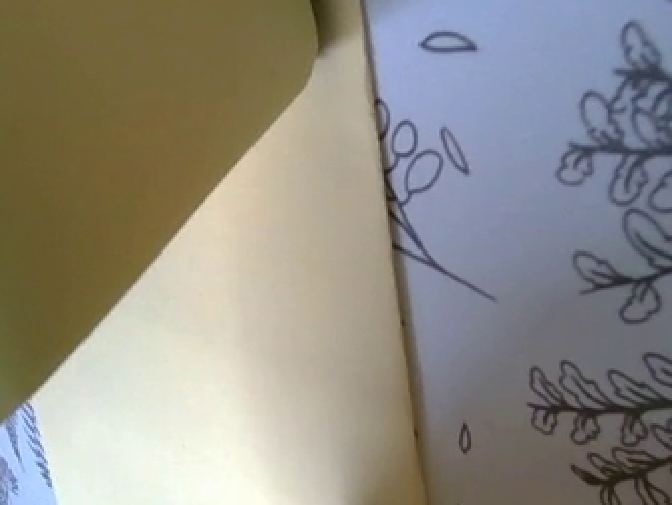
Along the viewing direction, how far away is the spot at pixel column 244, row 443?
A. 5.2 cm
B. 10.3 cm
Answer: B. 10.3 cm
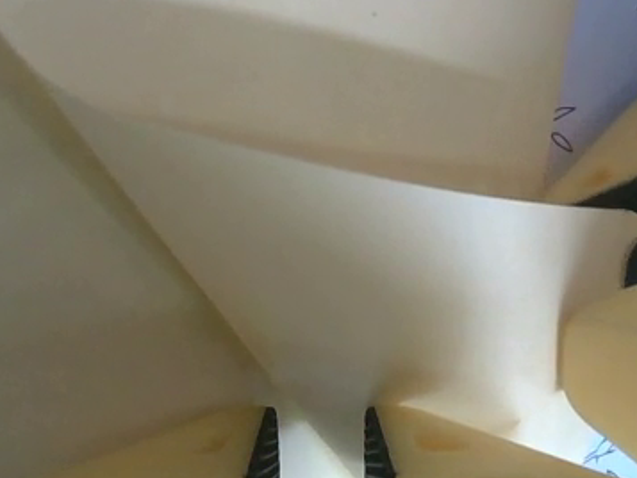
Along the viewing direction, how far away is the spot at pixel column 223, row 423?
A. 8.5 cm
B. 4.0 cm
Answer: A. 8.5 cm
